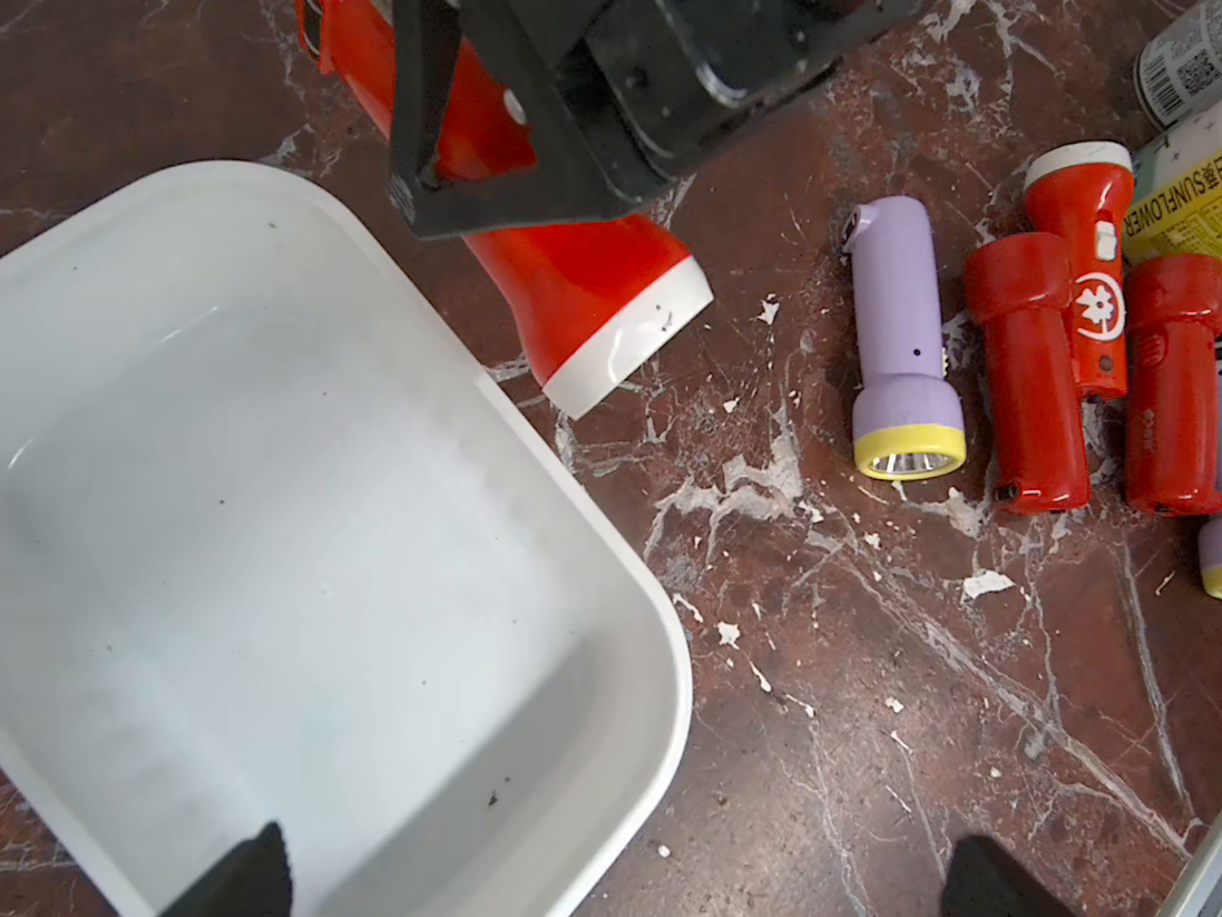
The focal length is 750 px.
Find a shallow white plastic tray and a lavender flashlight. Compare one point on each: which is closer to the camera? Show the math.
Shallow white plastic tray: at (201, 516), depth ≈ 27.6 cm
Lavender flashlight: at (906, 413), depth ≈ 31.7 cm
Depths: 27.6 < 31.7
Closer: shallow white plastic tray
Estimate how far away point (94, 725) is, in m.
0.24
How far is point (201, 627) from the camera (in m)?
0.27
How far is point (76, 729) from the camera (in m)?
0.23
